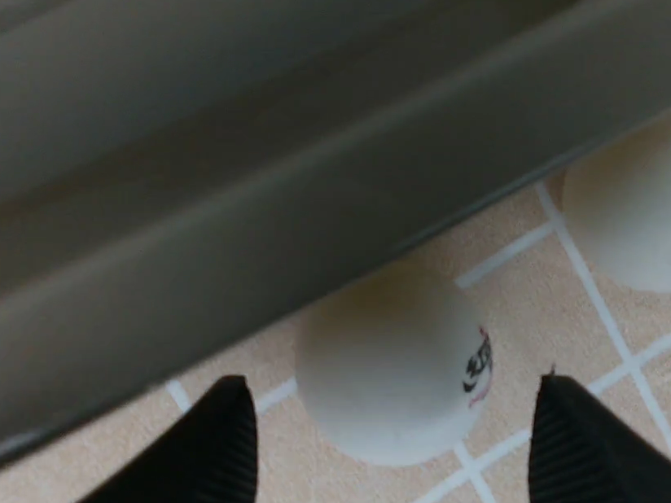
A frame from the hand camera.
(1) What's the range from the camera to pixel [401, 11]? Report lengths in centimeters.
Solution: 16.6 cm
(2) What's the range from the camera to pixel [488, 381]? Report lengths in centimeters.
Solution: 14.2 cm
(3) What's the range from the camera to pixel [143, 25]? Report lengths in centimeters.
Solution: 15.7 cm
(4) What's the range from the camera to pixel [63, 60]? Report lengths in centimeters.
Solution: 15.5 cm
